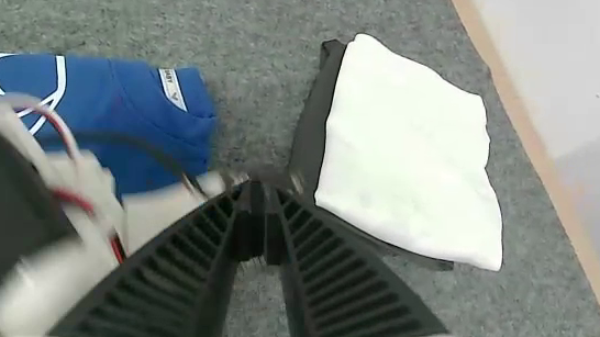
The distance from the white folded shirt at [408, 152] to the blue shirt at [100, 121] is 227 mm.
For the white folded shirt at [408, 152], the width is 138 mm.
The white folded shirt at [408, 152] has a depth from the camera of 391 mm.
